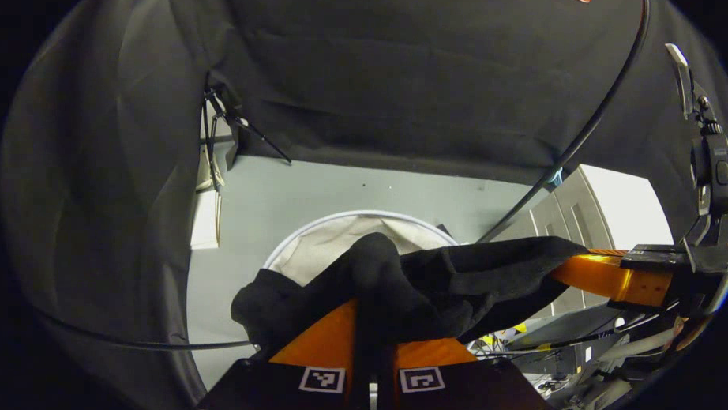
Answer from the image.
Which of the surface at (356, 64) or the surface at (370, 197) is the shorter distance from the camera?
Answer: surface at (356, 64)
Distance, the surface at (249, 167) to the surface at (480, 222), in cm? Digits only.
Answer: 115.3
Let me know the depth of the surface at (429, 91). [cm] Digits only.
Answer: 77.9
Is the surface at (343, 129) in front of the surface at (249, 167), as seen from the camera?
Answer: yep
